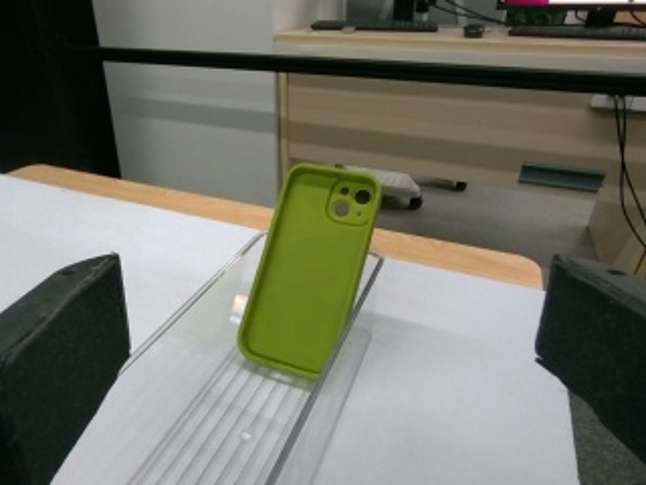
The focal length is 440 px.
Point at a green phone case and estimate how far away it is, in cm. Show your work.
Position in the image: (319, 231)
Endpoints: (280, 369), (341, 170)
Apparent size = √((341 − 280)² + (369 − 170)²) = 208 px
Real size ≈ 15.3 cm
Depth = focal length × real size / apparent size = 440 × 15.3 / 208 = 32.4 cm
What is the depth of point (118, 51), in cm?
134.2
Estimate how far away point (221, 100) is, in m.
1.601
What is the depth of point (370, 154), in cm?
149.7
